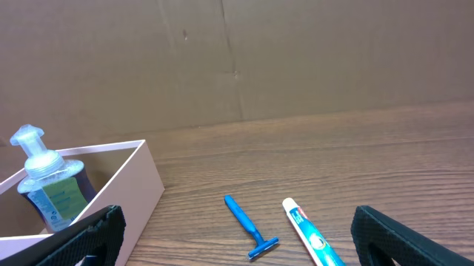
Figure out whether the blue razor lies left or right of the hand.
Answer:
right
Along the gripper frame's vertical axis, how far is the blue razor from where the gripper points? Round it.
Answer:
down by 0.17 m
How far forward must the end effector still travel before its fingertips draw even with the blue razor? Round it.
Answer:
0.13 m
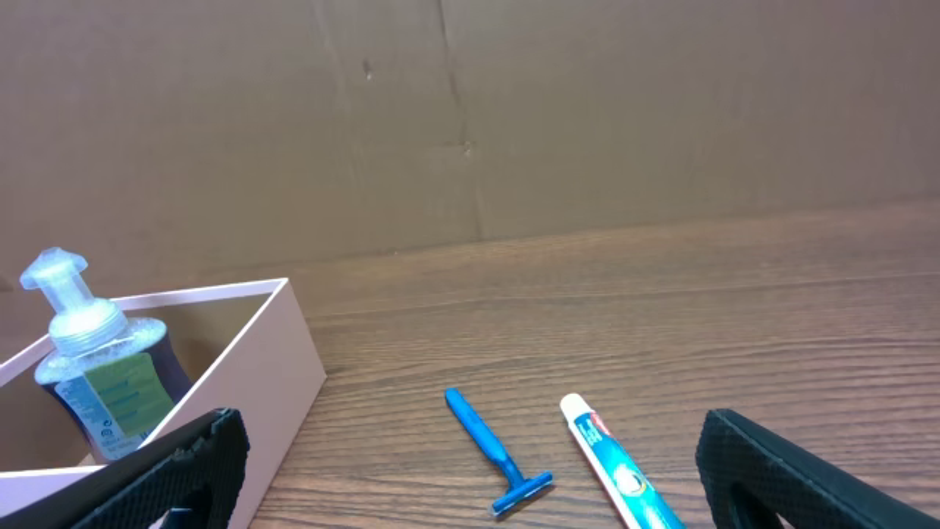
Figure out whether the teal toothpaste tube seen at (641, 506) lies left or right of the hand.
Answer:
right
Along the gripper frame's vertical axis, how far is the teal toothpaste tube from where the gripper points? Round it.
Answer:
down by 0.15 m
How far forward must the end effector still travel before its fingertips draw even with the teal toothpaste tube? Round it.
Answer:
0.10 m
